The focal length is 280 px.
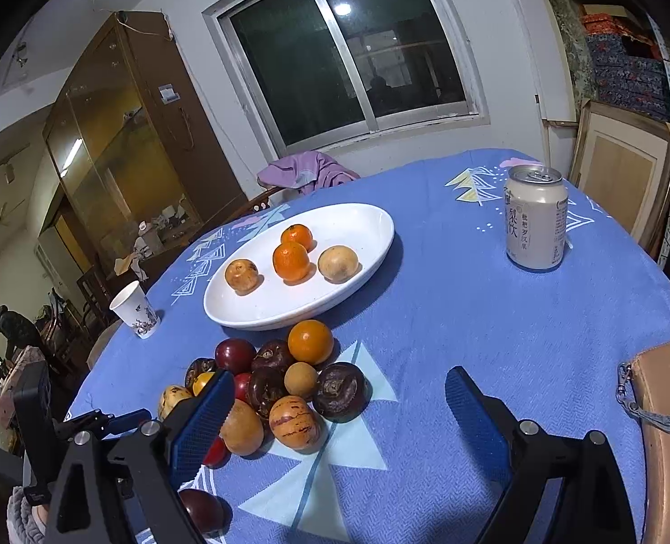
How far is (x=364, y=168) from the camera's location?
1349mm

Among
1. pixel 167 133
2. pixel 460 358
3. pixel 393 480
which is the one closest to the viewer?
pixel 393 480

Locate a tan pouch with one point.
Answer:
(667, 419)

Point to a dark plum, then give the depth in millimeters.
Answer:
(203, 509), 117 millimeters

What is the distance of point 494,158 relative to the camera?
17.36 inches

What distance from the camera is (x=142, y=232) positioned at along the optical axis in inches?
46.52

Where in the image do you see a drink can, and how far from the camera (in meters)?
[536, 216], 0.187 meters

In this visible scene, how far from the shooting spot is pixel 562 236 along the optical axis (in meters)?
0.189

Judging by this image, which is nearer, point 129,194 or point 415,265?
point 415,265

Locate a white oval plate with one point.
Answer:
[375, 239]

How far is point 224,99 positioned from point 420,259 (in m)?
1.481

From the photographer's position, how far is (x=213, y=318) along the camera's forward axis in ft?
0.908

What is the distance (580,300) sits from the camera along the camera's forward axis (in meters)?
0.168

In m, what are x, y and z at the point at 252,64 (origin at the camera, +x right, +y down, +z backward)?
(-0.472, -1.199, -1.207)

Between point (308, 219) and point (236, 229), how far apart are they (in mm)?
269

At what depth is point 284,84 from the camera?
1274 millimetres

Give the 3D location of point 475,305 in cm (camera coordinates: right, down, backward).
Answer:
(12.2, 2.7, -21.8)

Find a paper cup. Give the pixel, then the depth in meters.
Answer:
(135, 309), 0.369 meters

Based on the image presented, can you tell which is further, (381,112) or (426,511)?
(381,112)

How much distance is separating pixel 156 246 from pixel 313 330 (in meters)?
1.409

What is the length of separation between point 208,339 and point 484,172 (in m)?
0.496

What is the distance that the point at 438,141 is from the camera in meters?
1.173
